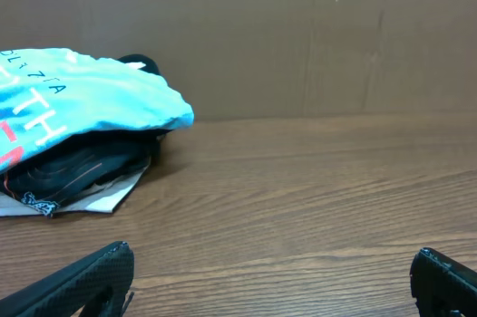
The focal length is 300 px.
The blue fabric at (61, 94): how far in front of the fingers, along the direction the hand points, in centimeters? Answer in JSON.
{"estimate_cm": 24.5}
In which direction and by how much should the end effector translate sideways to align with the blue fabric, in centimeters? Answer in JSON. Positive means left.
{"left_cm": 23.4}
